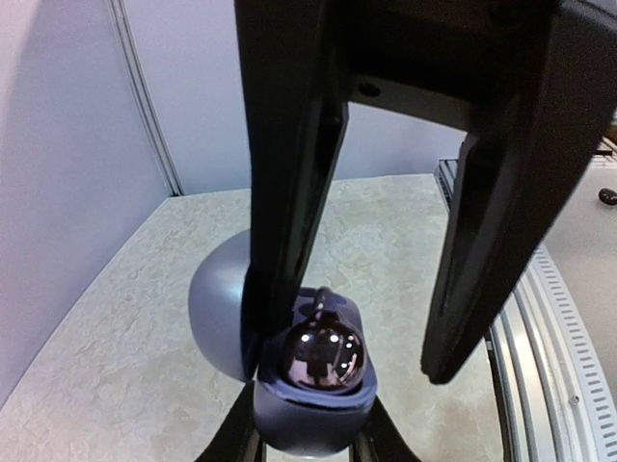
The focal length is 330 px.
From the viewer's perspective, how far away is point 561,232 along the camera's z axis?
448 mm

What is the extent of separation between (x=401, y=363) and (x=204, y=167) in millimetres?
737

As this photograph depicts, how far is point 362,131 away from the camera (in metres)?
0.736

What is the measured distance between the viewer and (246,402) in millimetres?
78

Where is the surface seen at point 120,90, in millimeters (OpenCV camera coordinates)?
(-471, -347, 698)

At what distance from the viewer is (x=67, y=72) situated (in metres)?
0.525

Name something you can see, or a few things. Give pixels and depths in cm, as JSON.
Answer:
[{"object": "lid", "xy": [217, 308], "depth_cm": 6.3}, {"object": "open greyish-lavender charging case", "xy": [313, 423], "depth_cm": 5.8}]

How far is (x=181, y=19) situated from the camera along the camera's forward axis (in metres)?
0.645

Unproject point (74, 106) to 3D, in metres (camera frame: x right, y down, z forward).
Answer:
(-0.503, -0.262, 0.560)

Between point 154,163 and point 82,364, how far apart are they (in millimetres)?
597

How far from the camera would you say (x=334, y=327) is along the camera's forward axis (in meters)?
0.066

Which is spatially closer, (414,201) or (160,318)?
(160,318)

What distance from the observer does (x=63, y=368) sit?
398mm

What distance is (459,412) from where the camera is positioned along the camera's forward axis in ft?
0.896

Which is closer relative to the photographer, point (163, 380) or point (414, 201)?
point (163, 380)

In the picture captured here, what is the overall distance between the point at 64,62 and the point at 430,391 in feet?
2.843

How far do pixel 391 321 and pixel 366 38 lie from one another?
37.4 centimetres

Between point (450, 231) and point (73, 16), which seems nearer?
point (450, 231)
